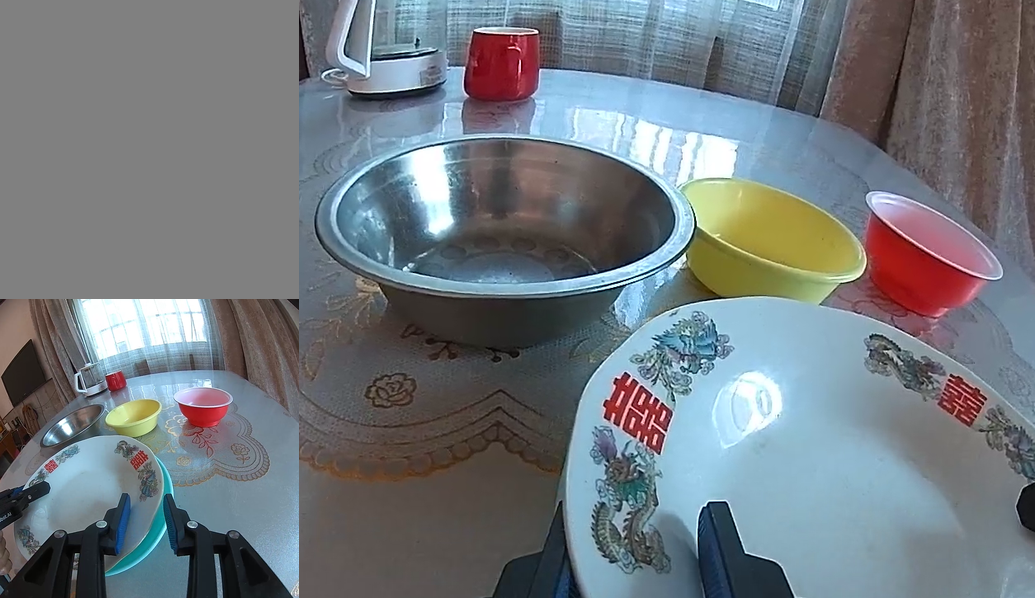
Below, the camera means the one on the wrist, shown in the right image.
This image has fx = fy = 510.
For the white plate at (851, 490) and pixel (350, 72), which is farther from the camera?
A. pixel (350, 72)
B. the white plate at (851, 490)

A. pixel (350, 72)

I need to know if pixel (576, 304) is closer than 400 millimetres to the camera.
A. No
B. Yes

B. Yes

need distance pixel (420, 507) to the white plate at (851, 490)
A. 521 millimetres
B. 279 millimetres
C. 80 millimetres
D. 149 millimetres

D. 149 millimetres

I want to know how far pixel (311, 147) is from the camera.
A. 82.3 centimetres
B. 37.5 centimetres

B. 37.5 centimetres

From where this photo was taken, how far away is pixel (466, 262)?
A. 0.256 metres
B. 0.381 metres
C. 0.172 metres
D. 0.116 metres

A. 0.256 metres

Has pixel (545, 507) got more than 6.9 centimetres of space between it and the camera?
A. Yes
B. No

A. Yes

